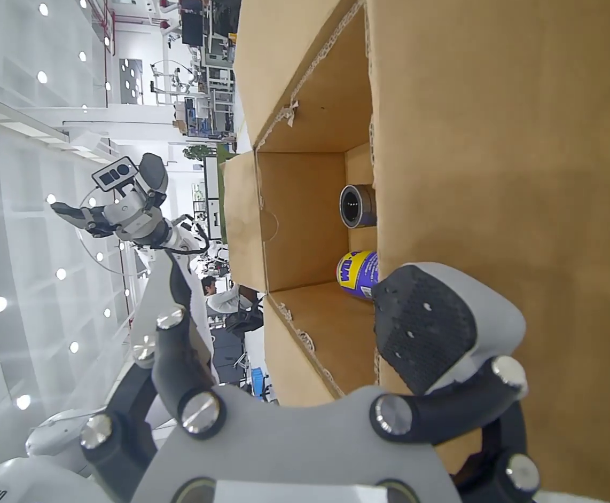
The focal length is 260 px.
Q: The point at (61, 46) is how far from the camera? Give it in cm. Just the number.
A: 412.5
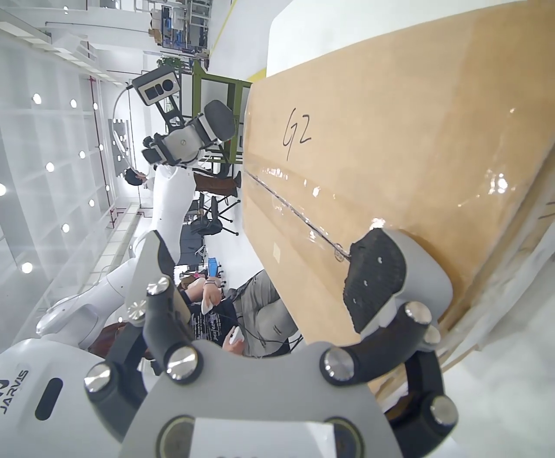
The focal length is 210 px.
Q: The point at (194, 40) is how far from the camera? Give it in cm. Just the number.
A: 436.3
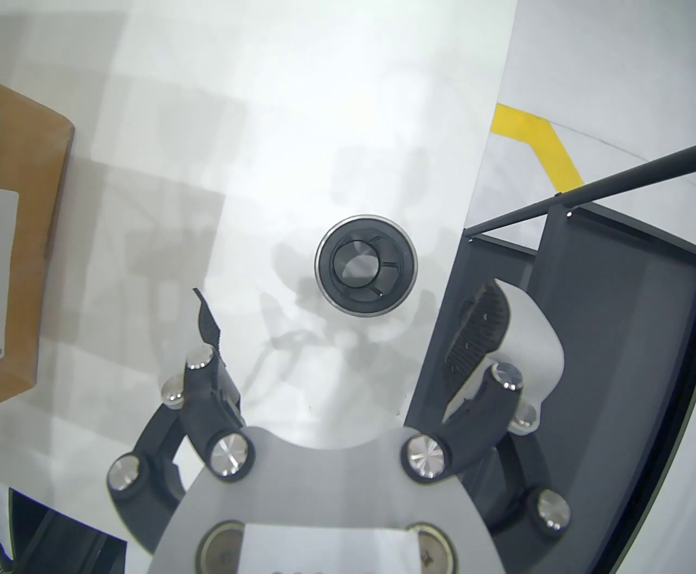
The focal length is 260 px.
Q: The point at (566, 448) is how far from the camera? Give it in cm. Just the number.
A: 40.6
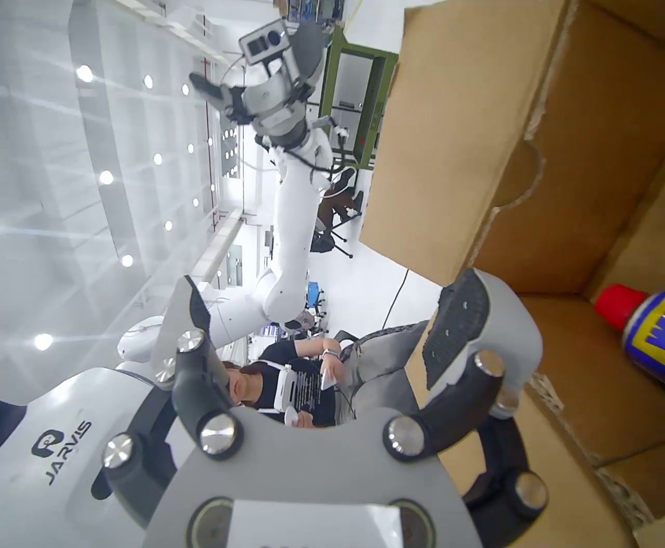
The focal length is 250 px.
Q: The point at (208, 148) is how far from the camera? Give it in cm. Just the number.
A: 627.1
